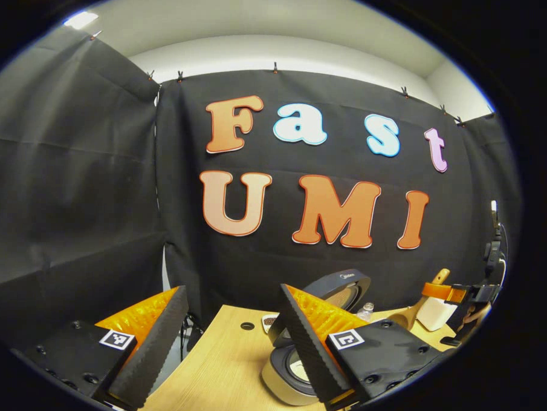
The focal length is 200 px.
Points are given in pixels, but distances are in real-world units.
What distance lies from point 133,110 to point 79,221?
627 millimetres

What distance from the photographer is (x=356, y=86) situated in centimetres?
77.9

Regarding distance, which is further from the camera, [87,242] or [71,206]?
[87,242]

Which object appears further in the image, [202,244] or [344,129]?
[202,244]

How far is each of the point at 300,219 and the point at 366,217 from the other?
301mm

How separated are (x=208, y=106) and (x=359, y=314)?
122.0cm

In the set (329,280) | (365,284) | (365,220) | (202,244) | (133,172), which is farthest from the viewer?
(202,244)

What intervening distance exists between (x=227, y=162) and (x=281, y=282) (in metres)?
0.67

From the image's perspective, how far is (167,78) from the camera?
0.80 metres

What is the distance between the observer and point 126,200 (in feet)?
1.98

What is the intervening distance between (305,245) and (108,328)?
2.607 ft

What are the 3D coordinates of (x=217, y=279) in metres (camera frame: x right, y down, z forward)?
(-0.275, 0.440, 0.909)

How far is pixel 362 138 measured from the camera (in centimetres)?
77.9

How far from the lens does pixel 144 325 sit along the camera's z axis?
0.07 m

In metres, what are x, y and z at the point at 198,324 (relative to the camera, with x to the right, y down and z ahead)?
(-0.452, 0.912, 0.996)

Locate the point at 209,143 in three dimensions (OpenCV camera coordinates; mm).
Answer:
(-285, -333, 818)

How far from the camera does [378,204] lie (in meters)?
0.78

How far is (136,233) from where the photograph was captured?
650 millimetres

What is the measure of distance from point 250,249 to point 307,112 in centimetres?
76.1

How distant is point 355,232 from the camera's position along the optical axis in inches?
31.00

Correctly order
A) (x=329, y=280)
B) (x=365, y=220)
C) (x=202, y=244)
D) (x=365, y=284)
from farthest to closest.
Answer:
(x=202, y=244)
(x=365, y=220)
(x=365, y=284)
(x=329, y=280)

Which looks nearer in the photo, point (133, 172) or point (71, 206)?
point (71, 206)

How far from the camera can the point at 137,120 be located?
2.139ft
